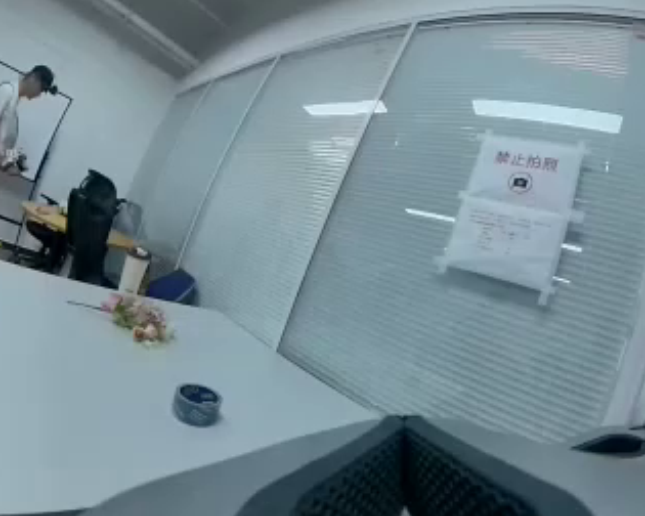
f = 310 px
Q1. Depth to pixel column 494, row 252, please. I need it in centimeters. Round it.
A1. 76

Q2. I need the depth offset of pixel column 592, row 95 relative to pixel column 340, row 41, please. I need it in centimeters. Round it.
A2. -95

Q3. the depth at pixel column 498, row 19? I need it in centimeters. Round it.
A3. 99

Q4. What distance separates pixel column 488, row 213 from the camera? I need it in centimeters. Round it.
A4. 80

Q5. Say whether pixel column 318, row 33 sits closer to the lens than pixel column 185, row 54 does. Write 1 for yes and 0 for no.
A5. 1

